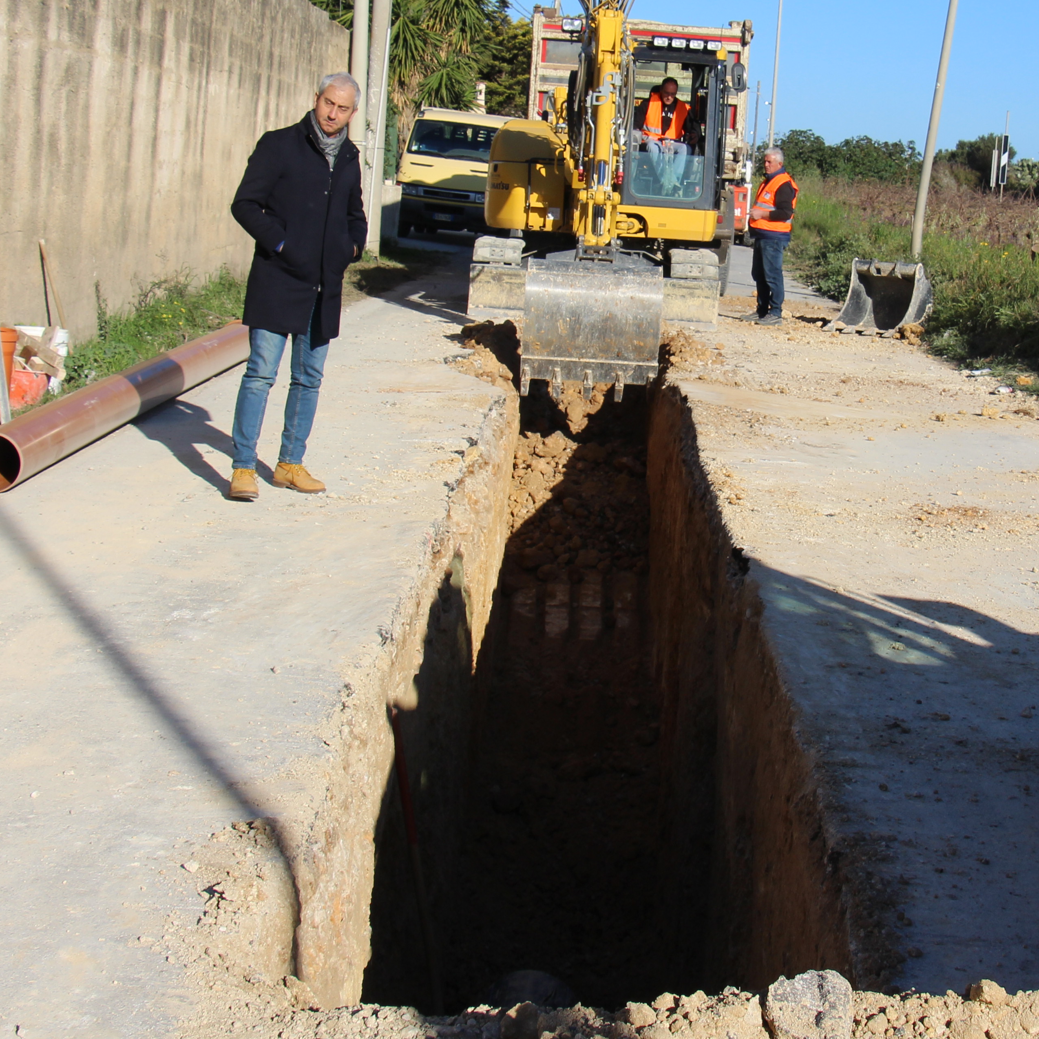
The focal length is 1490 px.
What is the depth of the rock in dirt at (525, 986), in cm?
538.3
